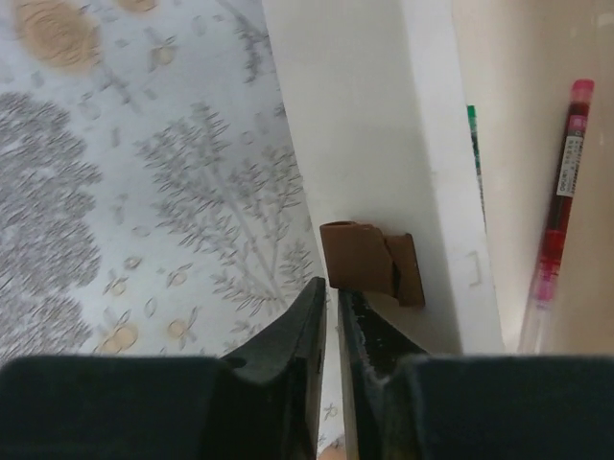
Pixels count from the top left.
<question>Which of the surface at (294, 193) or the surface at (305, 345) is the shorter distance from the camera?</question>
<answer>Comparing the surface at (294, 193) and the surface at (305, 345), the smaller distance from the camera belongs to the surface at (305, 345).</answer>
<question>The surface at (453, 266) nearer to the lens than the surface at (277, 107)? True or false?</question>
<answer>True</answer>
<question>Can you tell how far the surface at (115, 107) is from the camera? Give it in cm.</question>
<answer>In camera coordinates, the surface at (115, 107) has a depth of 20.0 cm.</answer>
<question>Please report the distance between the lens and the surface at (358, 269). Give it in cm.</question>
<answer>The surface at (358, 269) has a depth from the camera of 12.5 cm.</answer>
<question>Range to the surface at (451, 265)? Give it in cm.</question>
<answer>The surface at (451, 265) lies at roughly 10.5 cm from the camera.</answer>
